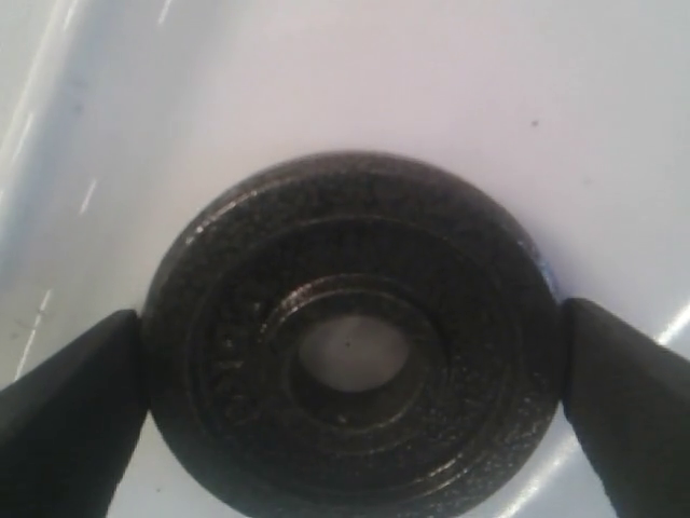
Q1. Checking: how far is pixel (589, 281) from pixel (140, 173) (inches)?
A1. 3.9

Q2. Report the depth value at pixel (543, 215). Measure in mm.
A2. 115

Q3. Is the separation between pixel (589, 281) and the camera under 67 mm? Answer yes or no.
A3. no

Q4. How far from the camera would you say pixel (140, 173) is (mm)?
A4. 110

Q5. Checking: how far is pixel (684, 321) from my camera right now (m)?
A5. 0.123

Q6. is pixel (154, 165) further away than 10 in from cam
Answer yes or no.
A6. no

